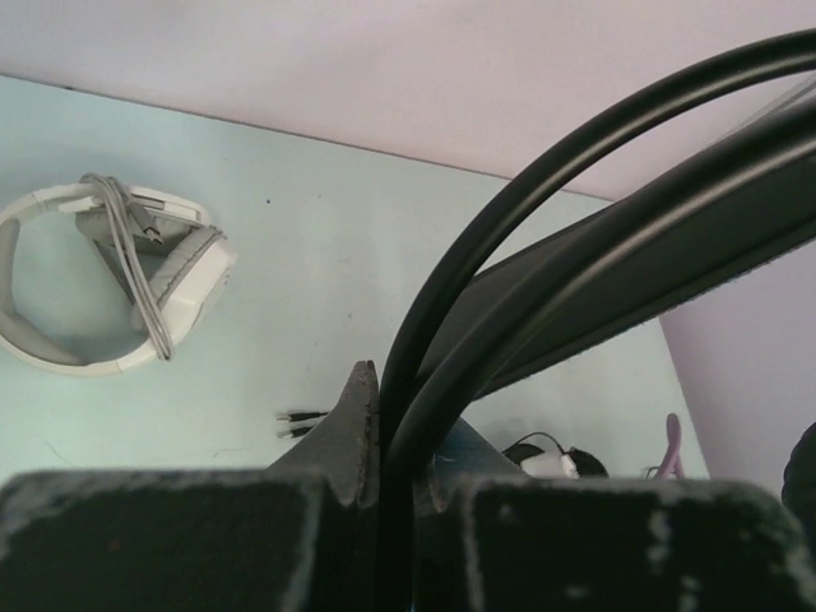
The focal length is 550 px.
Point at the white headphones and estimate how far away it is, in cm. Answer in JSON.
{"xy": [175, 235], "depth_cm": 48.4}
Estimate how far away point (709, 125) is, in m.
0.844
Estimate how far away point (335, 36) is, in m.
0.586
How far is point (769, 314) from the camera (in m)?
0.830
